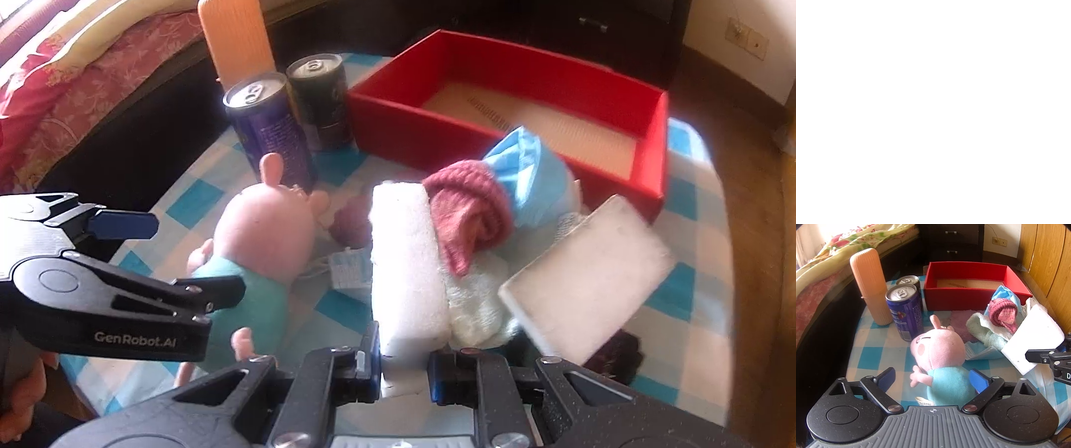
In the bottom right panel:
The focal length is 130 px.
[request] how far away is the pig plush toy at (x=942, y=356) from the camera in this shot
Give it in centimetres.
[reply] Estimated at 15.8 centimetres.
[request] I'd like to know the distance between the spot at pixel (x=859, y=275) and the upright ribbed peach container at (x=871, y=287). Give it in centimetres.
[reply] They're about 3.7 centimetres apart.
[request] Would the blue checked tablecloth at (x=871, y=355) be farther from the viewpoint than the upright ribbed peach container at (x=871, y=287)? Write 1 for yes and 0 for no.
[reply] 1
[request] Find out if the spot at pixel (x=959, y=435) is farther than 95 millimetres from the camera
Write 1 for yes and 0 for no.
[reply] 0
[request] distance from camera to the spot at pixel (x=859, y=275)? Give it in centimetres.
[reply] Close to 18.0 centimetres.
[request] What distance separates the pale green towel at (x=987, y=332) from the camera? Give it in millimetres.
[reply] Its depth is about 202 millimetres.
